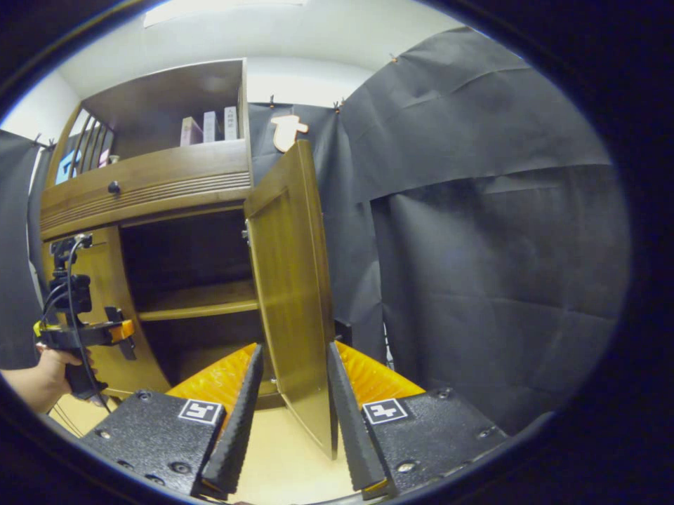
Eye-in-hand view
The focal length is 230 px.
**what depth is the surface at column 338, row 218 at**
about 117.3 cm

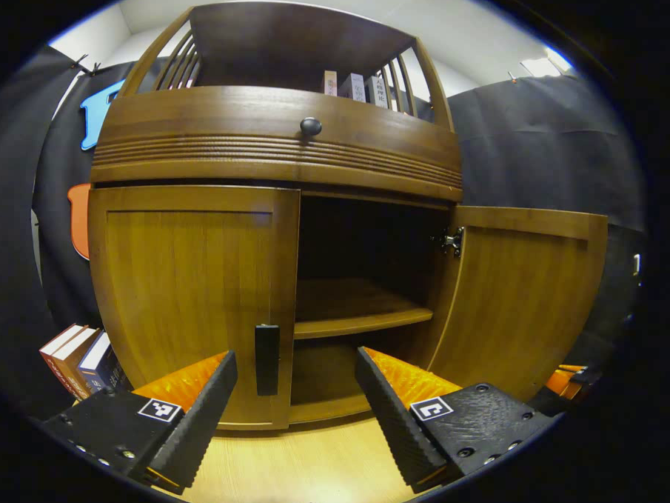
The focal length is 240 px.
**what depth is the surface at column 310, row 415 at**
about 37.4 cm

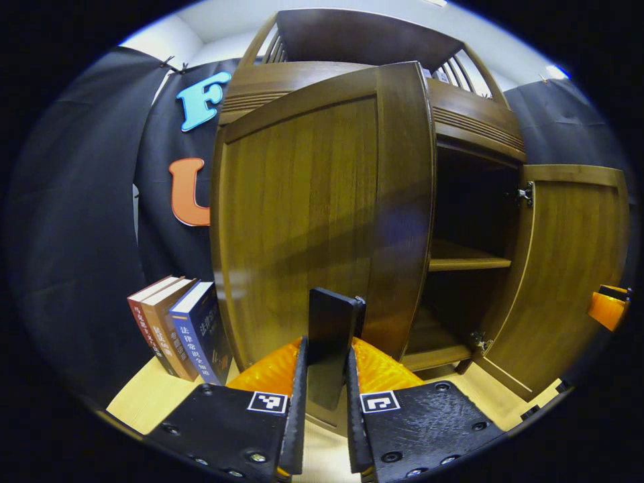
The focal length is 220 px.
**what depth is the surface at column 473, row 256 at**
about 33.0 cm

